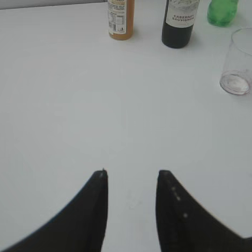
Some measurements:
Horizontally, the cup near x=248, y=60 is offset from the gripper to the right.
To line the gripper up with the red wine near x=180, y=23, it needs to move 9.0 centimeters to the right.
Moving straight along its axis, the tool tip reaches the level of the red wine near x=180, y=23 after 40.4 centimeters.
